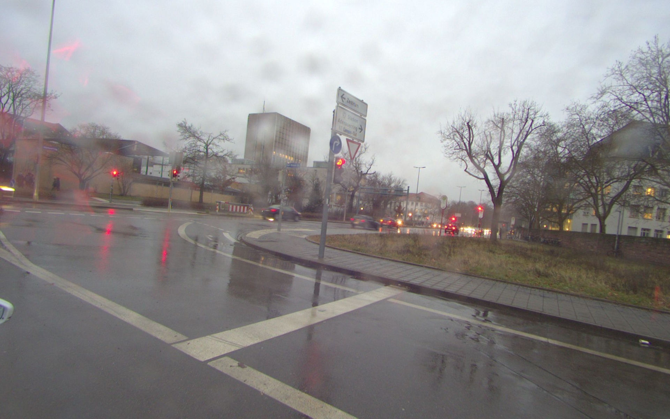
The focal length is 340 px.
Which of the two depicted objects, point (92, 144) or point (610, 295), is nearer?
point (610, 295)

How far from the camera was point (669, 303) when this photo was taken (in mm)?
9125

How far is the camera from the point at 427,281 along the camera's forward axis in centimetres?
900

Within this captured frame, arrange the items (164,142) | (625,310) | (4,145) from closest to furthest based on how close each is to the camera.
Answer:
(625,310)
(4,145)
(164,142)

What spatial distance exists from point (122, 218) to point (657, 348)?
18312mm

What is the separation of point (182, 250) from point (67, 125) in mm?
5668

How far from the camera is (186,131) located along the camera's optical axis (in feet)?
168

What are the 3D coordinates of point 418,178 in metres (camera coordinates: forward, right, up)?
(72.63, 17.39, 8.13)

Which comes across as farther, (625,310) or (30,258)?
(30,258)

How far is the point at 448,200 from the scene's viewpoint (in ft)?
101

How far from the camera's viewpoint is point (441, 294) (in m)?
8.19

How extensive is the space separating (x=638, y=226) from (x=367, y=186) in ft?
153

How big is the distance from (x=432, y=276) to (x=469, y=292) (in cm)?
148

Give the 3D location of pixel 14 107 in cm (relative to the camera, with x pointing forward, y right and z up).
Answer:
(1228, -1148, 383)

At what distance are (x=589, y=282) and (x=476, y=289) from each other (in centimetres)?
462

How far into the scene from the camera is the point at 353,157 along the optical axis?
11577 millimetres

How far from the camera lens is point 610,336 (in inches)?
256

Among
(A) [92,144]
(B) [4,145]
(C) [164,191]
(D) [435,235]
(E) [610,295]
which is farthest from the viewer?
(C) [164,191]

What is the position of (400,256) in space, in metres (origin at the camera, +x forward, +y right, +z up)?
(12.51, 2.34, -1.30)

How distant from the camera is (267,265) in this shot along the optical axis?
9.32 m

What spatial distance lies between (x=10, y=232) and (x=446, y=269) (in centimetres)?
1322

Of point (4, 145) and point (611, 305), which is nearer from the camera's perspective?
point (611, 305)

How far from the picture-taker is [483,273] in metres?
10.7
